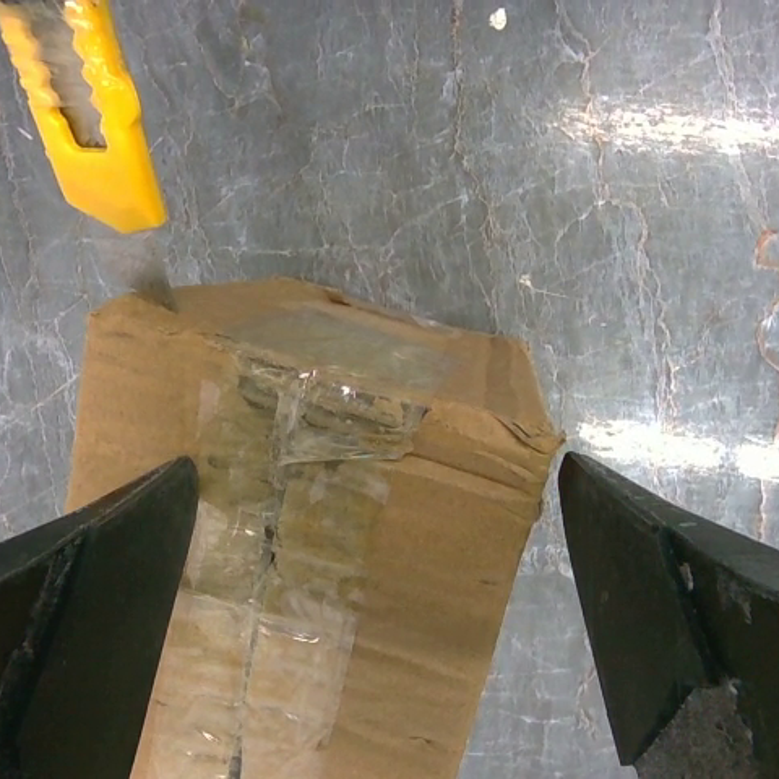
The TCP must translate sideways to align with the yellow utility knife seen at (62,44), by 58 millimeters left.
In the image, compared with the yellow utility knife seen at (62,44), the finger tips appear lower.
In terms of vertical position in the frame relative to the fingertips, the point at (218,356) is further up.
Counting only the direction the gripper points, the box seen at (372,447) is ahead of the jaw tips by 7 millimeters.
